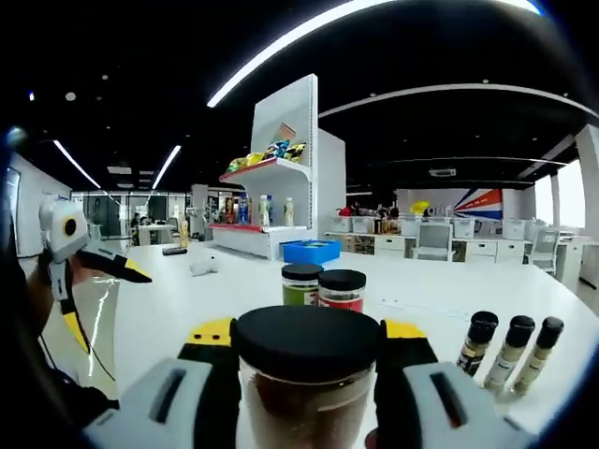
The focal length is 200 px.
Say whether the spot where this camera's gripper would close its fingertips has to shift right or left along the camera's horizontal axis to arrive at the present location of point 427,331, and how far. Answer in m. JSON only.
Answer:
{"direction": "right", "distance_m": 0.225}

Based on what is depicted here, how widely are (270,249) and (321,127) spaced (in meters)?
3.348

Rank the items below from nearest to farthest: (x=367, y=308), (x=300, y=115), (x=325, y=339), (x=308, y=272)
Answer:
(x=325, y=339) < (x=308, y=272) < (x=367, y=308) < (x=300, y=115)

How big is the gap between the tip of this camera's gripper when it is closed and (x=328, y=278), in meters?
0.197

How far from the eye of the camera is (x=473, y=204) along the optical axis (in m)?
6.047

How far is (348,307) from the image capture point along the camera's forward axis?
0.299 m

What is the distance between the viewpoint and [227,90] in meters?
1.887

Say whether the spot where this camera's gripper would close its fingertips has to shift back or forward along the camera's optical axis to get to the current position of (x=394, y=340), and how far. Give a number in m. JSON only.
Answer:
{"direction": "back", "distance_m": 0.053}

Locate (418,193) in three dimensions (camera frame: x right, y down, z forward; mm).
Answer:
(4241, -1224, 6755)

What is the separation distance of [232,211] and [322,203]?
6.397 feet

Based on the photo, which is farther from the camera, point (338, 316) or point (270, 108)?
point (270, 108)

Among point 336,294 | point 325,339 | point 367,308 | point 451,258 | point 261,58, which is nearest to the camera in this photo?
point 325,339

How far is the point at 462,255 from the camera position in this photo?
1768 mm

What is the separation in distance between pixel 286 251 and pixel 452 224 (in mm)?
1885

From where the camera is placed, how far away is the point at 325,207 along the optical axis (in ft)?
10.611

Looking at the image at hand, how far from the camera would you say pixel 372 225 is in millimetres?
2551

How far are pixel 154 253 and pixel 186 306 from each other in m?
0.914

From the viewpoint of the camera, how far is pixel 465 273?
2.000 feet

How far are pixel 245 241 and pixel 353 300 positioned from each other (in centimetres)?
94.1

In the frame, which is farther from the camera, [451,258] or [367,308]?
[451,258]

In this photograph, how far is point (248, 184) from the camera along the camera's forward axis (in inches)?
58.72

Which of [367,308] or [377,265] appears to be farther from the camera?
[377,265]

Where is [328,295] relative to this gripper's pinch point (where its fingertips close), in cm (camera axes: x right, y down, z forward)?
(2.1, 5.9, 17.8)

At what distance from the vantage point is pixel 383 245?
2.352m

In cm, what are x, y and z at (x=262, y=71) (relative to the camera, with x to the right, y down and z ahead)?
(-60.1, -198.0, 193.4)

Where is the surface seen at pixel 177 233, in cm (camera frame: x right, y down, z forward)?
(-429.4, 28.1, 541.5)

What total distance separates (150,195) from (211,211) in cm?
299.9
